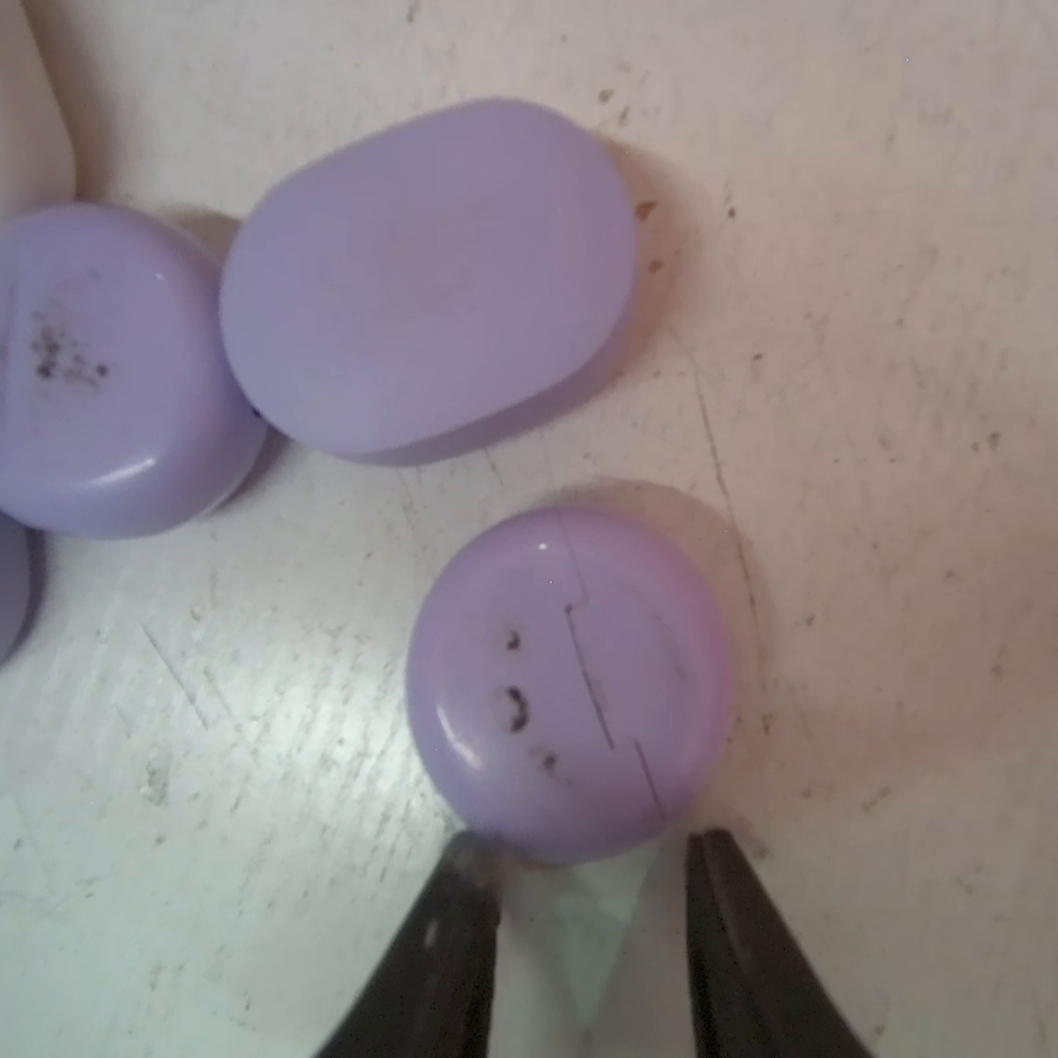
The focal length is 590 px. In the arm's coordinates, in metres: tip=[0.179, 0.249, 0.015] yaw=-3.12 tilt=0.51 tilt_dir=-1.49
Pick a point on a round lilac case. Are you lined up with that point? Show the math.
Round lilac case: at (571, 659)
Spot straight below the gripper: (608, 844)
Offset right in the image ≈ -0.005 m
Offset up in the image ≈ 0.033 m
Image right, in the arm's axes = (cos(yaw), sin(yaw)) = (cos(-3.12), sin(-3.12)) = (-1.000, -0.022)
Image up, in the arm's axes = (-sin(yaw), cos(yaw)) = (0.022, -1.000)
Move = offset right × image right + offset up × image up = -0.005 × (-1.000, -0.022) + 0.033 × (0.022, -1.000) = (0.006, -0.033) m
Target = tip + move = (0.179, 0.249) + (0.006, -0.033) = (0.185, 0.216) m
Length of the move = √(0.006² + (-0.033)²) = 0.034 m
Lined up (within 0.02 m)? 0.034 ≥ 0.02, so no
